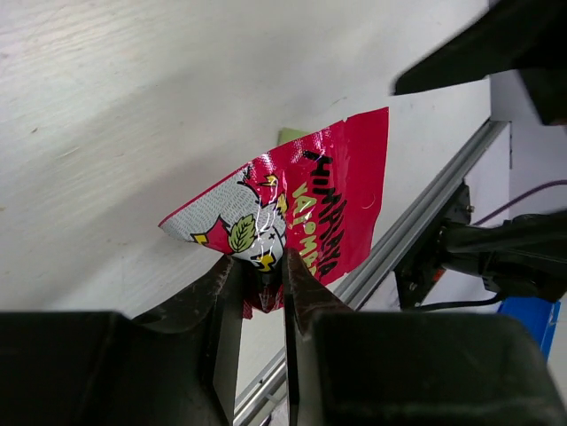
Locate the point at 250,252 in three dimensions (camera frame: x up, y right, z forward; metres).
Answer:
(-0.013, -0.010, 0.125)

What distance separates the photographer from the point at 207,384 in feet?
0.219

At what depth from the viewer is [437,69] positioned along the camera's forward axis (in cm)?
17.8

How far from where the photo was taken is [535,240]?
0.470ft

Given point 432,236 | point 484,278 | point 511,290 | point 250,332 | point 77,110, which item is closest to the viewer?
point 77,110

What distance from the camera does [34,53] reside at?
149mm

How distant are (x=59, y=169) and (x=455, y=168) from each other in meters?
0.479

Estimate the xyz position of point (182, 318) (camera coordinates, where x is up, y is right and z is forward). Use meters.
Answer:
(-0.022, -0.020, 0.074)

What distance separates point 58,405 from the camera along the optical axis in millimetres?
29

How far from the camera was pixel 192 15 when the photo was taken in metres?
0.193

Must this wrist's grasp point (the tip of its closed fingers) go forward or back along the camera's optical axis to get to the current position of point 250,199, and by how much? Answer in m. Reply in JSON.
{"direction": "back", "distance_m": 0.024}

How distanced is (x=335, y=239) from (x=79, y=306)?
5.31 inches

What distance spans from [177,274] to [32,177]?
0.093 m

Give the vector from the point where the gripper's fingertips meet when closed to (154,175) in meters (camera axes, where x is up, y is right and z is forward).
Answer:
(0.040, -0.063, 0.044)

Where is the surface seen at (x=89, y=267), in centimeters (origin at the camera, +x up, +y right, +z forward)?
(-2.6, -9.6, 17.8)

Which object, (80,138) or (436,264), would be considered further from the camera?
(436,264)

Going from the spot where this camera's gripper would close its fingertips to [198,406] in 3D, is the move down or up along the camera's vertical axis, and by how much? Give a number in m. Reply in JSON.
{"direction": "down", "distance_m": 0.021}

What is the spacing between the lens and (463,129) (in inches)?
18.62

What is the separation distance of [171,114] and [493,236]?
173mm

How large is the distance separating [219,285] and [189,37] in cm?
15.6

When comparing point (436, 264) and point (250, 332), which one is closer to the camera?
point (250, 332)

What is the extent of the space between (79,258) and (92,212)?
0.079ft

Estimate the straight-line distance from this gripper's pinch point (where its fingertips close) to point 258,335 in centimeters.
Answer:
14.3

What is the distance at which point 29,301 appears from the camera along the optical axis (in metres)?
0.162

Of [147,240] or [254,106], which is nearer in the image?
[147,240]

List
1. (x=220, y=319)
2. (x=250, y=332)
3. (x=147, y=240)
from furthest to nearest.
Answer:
(x=250, y=332) → (x=147, y=240) → (x=220, y=319)

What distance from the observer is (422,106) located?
38.4 centimetres
